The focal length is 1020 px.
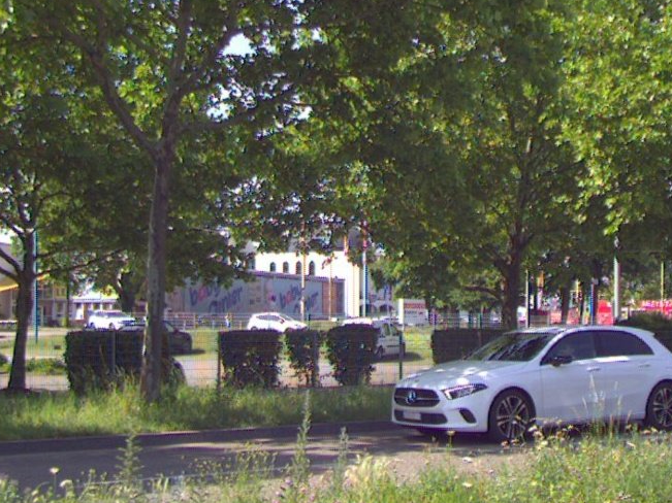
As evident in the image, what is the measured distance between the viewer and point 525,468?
653 cm

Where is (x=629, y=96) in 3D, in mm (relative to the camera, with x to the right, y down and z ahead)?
(6345, -3207, 22251)

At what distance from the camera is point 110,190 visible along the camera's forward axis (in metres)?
22.4

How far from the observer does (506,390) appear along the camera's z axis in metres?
12.6

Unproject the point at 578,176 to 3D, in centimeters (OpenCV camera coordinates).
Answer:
(584, -172, 2465)

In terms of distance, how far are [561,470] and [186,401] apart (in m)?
7.72

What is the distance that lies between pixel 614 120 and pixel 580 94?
121cm

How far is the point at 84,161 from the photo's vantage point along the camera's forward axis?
21.5 metres

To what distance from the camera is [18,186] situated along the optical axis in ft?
81.9

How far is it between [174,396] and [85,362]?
766 centimetres

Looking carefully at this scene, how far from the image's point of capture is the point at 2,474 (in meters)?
9.36

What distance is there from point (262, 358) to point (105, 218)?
5.58 m

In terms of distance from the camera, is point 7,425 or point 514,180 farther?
point 514,180

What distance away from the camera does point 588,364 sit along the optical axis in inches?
522

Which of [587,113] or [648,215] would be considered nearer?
[587,113]

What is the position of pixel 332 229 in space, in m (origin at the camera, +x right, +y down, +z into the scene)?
(-0.11, -0.64, 31.03)

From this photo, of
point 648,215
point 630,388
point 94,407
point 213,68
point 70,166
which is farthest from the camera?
point 648,215

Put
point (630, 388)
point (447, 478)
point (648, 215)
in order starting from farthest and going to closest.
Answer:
point (648, 215)
point (630, 388)
point (447, 478)

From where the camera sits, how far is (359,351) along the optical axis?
83.6 feet

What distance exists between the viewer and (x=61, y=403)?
14229 mm

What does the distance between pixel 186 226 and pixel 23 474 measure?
2088 centimetres

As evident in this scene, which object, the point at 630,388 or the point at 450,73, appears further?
the point at 450,73

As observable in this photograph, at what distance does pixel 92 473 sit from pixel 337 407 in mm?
5781
